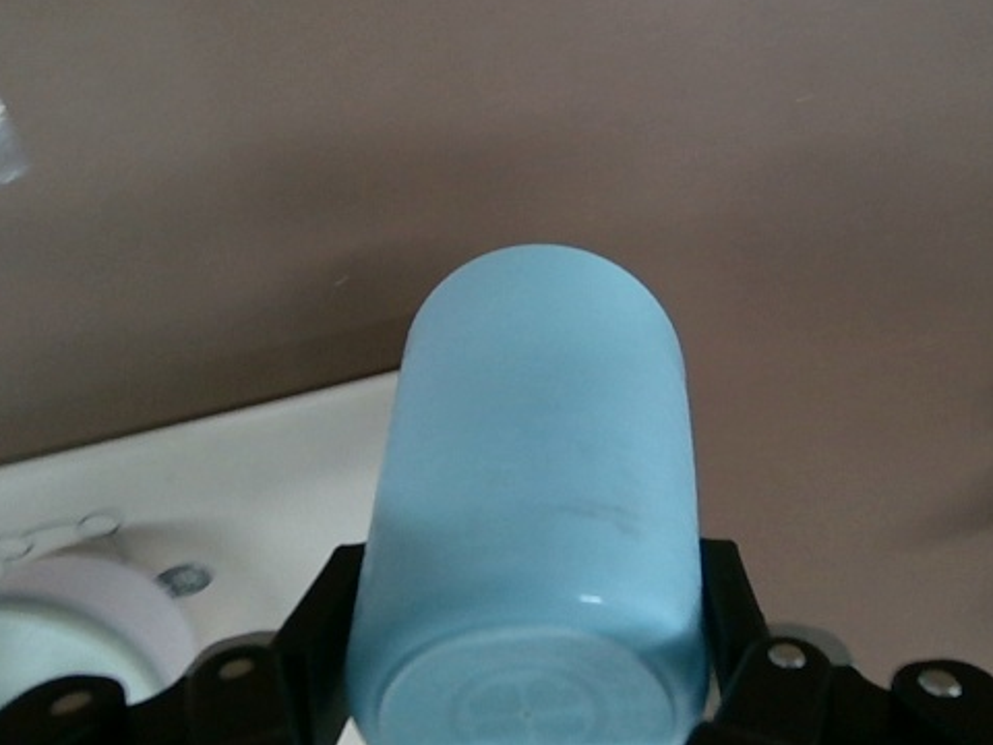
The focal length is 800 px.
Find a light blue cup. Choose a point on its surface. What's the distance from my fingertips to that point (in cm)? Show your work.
Where the fingertips would meet: pixel (537, 577), depth ≈ 16.4 cm
Light blue cup: pixel (528, 621), depth ≈ 11.2 cm
Ahead = object depth - fingertip depth = 11.2 - 16.4 = -5.2 cm
Right of the fingertips ≈ 0.2 cm
Down from the fingertips ≈ -1.3 cm
Straight-line distance = √(ahead² + right² + down²) = √((-5.2)² + 0.2² + (-1.3)²) = 5.4 cm
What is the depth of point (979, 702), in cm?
10.0
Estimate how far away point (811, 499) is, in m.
0.381
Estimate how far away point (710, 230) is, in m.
0.344
